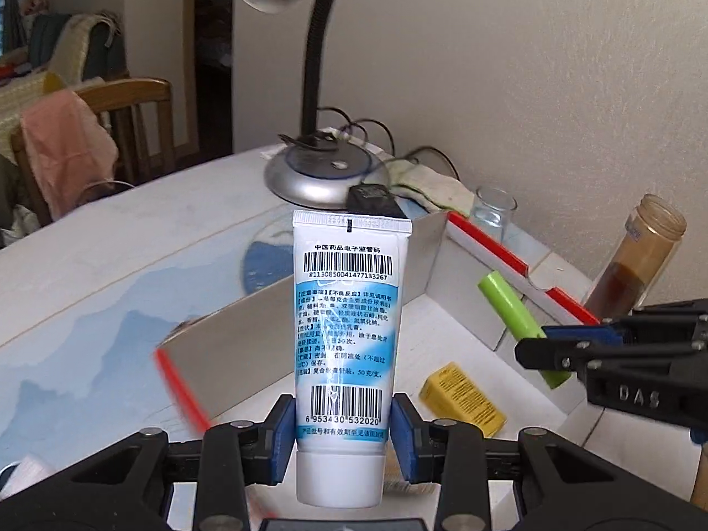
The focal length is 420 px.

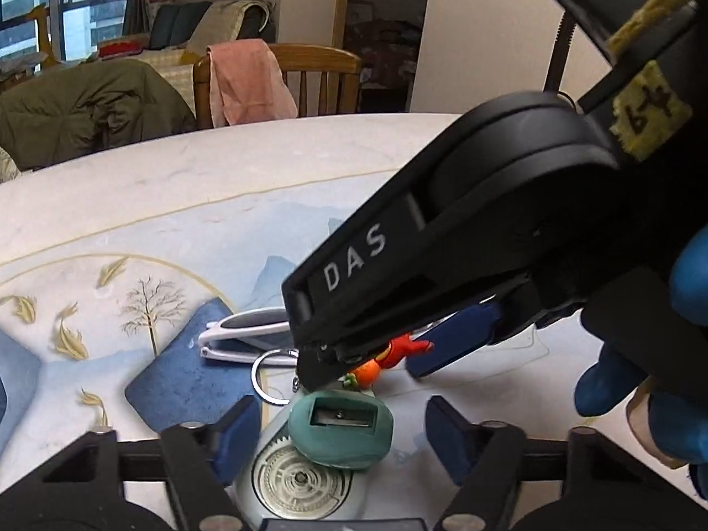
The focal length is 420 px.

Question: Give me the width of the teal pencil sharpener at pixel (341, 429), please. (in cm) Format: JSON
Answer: {"estimate_cm": 3.9}

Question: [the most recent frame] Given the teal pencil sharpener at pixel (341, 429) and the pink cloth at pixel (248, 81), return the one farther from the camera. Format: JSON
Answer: {"estimate": "pink cloth"}

